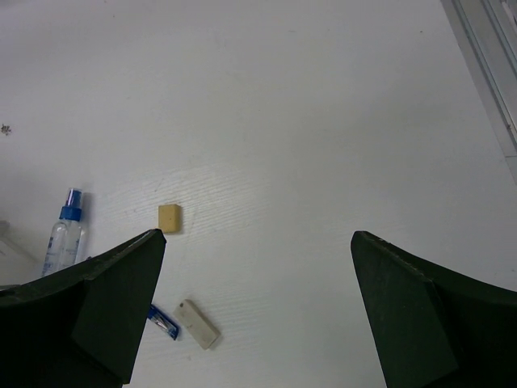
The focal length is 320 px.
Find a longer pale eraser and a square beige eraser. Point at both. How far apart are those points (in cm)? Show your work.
Longer pale eraser: at (198, 322), depth ≈ 33.6 cm
Square beige eraser: at (169, 217), depth ≈ 36.9 cm
Difference in the image plane ≈ 11.6 cm
Depth difference = 36.9 − 33.6 = 3.3 cm
Distance = √(difference in the image plane² + depth difference²) = √(11.6² + 3.3²) = 12.1 cm
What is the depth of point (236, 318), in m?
0.34
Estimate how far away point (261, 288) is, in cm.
34.1
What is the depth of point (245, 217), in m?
0.36
